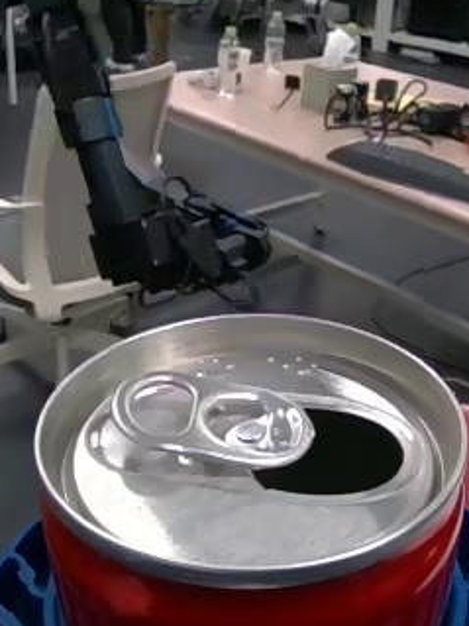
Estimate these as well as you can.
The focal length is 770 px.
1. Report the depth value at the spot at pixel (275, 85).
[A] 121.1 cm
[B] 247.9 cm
B
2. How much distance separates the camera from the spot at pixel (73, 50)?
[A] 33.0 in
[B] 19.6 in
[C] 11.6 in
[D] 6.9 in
B
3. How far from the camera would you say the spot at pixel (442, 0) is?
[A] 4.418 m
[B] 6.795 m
B
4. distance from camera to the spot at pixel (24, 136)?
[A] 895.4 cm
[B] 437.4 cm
B
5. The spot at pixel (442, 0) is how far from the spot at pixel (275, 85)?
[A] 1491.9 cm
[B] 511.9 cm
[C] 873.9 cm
B
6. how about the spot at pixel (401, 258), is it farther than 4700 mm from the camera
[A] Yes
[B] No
B
